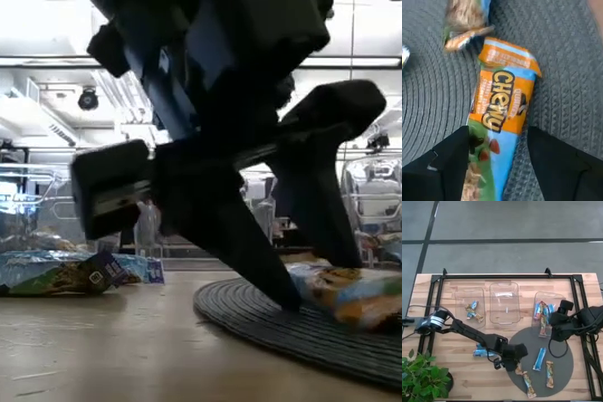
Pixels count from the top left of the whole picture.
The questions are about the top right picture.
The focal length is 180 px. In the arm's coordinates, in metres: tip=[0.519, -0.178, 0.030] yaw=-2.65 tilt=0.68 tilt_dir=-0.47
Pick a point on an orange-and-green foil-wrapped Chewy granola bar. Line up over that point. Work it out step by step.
Orange-and-green foil-wrapped Chewy granola bar: pixel (497, 112)
Where the gripper would land: (498, 133)
Gap right in the image ≈ 0.002 m
Gap up in the image ≈ 0.012 m
Image right, in the arm's axes = (cos(yaw), sin(yaw)) = (cos(-2.65), sin(-2.65)) = (-0.882, -0.472)
Image up, in the arm's axes = (-sin(yaw), cos(yaw)) = (0.472, -0.882)
Move = gap right · image right + gap up · image up = 0.002 · (-0.882, -0.472) + 0.012 · (0.472, -0.882) = (0.004, -0.012) m
Goal = tip + move = (0.519, -0.178) + (0.004, -0.012) = (0.523, -0.190) m
Distance to move = √(0.004² + (-0.012)²) = 0.013 m
Lined up to begin with (within 0.02 m)? 0.013 < 0.02, so yes
